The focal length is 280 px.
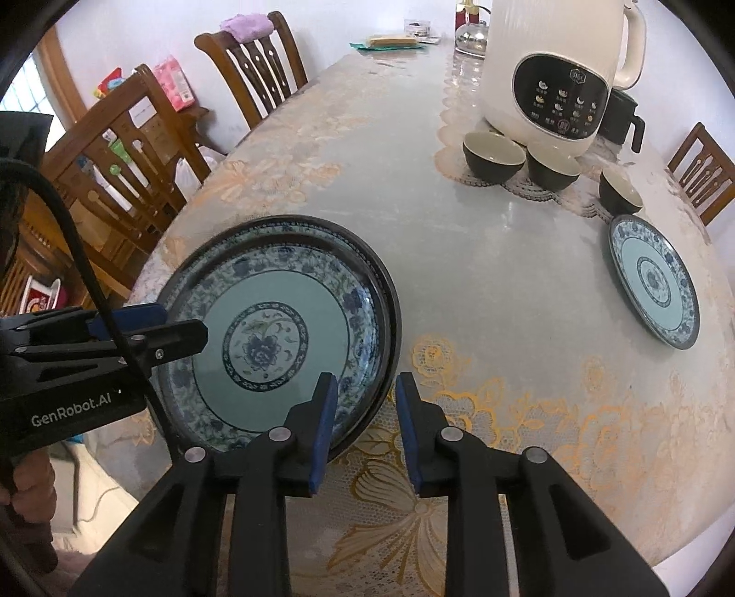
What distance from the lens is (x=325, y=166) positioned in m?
0.253

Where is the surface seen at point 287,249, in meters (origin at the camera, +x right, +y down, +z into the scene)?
(-0.056, -0.040, 0.187)

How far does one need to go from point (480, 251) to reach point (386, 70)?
1.629ft

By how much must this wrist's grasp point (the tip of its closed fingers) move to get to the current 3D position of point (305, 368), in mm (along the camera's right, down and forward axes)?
(-37, -2, 27)

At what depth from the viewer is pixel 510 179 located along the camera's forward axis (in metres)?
0.233

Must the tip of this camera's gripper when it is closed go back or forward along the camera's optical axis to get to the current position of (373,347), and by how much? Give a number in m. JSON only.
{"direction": "forward", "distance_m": 0.020}

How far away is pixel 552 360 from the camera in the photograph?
152 millimetres

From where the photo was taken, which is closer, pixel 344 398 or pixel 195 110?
pixel 344 398

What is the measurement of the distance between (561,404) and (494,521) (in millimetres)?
131

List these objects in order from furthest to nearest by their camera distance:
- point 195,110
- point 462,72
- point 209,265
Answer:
1. point 195,110
2. point 462,72
3. point 209,265

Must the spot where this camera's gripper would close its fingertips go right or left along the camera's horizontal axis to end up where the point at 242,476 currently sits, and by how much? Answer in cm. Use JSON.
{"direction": "left", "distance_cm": 3.4}

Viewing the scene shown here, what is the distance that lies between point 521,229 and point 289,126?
1.018 ft

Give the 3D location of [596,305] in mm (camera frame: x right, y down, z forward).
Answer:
(177, -2, 166)

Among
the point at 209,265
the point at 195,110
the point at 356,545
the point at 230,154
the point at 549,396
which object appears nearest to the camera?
the point at 356,545

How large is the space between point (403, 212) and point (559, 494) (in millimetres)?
209

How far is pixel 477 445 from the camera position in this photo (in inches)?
2.84

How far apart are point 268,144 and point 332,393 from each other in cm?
31.6

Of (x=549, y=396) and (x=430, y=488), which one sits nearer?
(x=430, y=488)

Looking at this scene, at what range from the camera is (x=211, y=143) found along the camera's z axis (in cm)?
133.0

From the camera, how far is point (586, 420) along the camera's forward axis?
13.1cm

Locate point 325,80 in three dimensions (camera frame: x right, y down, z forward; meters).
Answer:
(-0.083, -0.438, 0.410)

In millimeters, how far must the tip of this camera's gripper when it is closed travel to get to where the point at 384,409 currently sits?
29

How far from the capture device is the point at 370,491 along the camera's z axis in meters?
0.128

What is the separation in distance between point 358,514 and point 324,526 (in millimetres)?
20

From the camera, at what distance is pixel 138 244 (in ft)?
1.432

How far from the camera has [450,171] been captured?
0.239 metres

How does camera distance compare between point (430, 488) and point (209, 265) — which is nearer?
point (430, 488)
